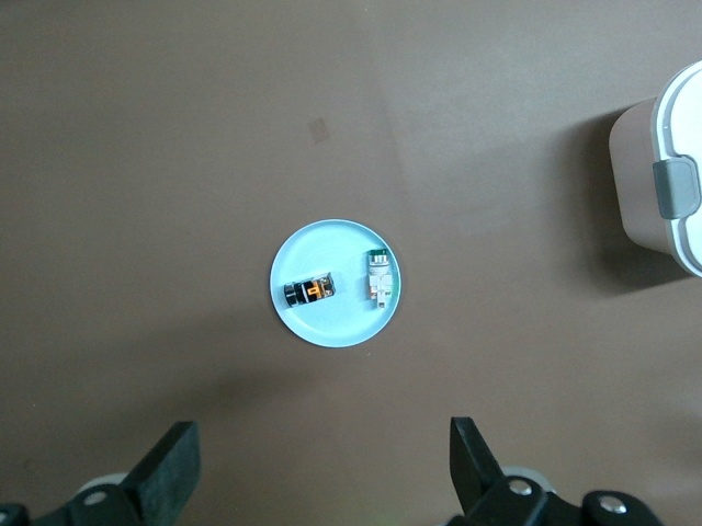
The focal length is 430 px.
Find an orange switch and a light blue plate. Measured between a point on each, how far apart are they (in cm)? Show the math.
Orange switch: at (310, 290), depth: about 59.7 cm
Light blue plate: at (329, 246), depth: about 60.8 cm
Gap in the image plane: about 6.8 cm
Depth gap = 60.8 - 59.7 = 1.1 cm
Straight-line distance = sqrt(gap in the image plane^2 + depth gap^2) = sqrt(6.8^2 + 1.1^2) = 6.9 cm
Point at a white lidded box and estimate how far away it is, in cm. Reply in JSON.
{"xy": [668, 176], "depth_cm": 44.3}
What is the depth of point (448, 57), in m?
0.57
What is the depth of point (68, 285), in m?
0.62
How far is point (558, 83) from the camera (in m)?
0.57
